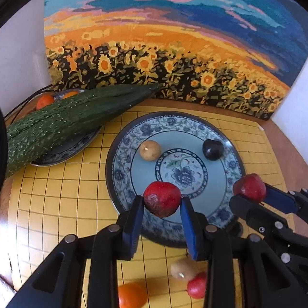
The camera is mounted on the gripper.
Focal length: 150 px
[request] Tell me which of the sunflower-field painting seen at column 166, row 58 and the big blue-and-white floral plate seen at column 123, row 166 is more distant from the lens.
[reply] The sunflower-field painting
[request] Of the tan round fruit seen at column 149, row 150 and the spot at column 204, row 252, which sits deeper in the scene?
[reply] The tan round fruit seen at column 149, row 150
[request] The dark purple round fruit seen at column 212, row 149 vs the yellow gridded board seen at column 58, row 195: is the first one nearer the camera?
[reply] No
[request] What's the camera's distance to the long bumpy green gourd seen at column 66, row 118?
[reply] 13.7 cm
